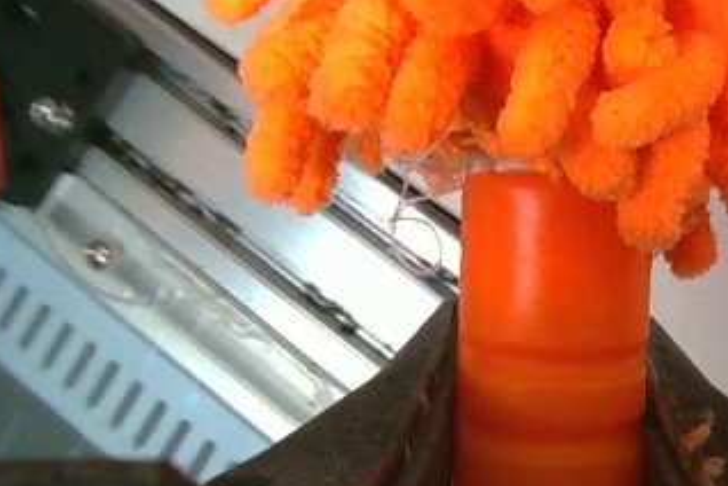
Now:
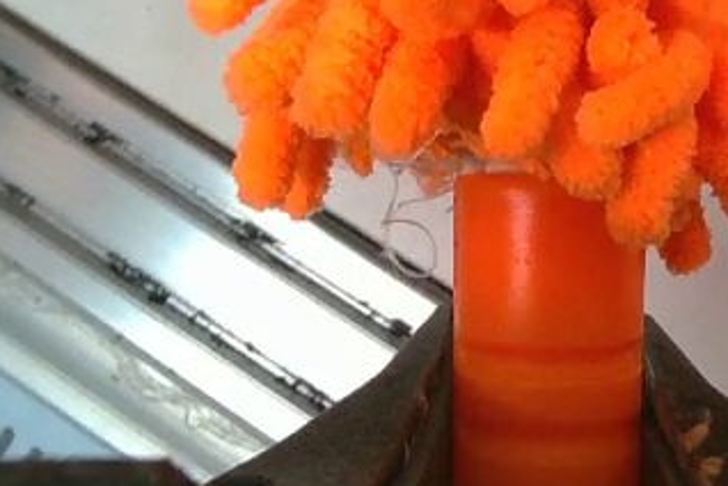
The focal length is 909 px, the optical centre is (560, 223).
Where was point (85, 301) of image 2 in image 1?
[284, 329]
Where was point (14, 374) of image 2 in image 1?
[218, 391]
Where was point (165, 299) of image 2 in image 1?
[355, 330]
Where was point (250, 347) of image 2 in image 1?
hidden
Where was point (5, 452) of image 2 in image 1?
[206, 463]
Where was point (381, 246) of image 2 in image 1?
hidden
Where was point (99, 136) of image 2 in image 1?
hidden
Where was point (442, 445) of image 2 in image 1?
on the gripper
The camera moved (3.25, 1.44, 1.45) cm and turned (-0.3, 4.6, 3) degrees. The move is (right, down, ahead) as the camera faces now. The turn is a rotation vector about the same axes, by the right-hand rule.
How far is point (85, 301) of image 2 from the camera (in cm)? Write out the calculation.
Same point in image 1: (284, 329)
Lens distortion: small
With the camera's turn undone = (284, 329) rotated by (0.3, -4.6, -3) degrees = (208, 344)
Parallax in x = 208 − 85 = 123 px
Pixels from centre = 208 − 560 = -352 px
Depth = (focal length × move right − pixels from centre × move ahead) / parallax = (909 × 3.25 − (-352) × 1.45) / 123 = (2954.25 − (-510.4)) / 123 = 3464.65 / 123 = 28.2 cm
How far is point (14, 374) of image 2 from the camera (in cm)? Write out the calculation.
Same point in image 1: (218, 391)
Lens distortion: small
With the camera's turn undone = (218, 391) rotated by (0.3, -4.6, -3) degrees = (142, 412)
Parallax in x = 142 − 14 = 128 px
Pixels from centre = 142 − 560 = -418 px
Depth = (focal length × move right − pixels from centre × move ahead) / parallax = (909 × 3.25 − (-418) × 1.45) / 128 = (2954.25 − (-606.1)) / 128 = 3560.35 / 128 = 27.8 cm
